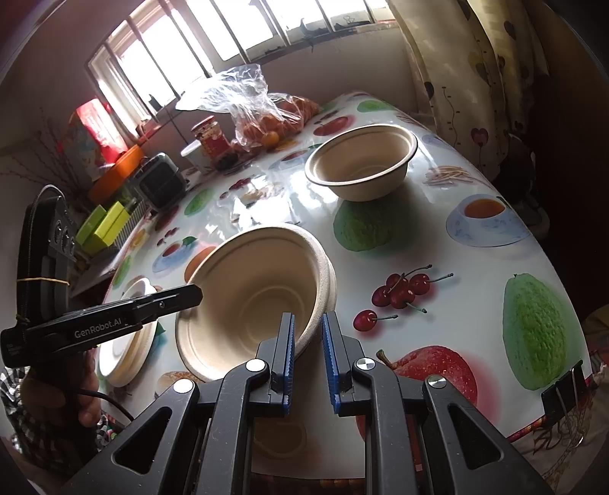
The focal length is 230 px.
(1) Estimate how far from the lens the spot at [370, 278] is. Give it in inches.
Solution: ~7.7 in
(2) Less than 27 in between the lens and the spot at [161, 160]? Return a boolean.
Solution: True
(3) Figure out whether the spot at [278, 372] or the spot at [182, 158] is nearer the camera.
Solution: The spot at [278, 372]
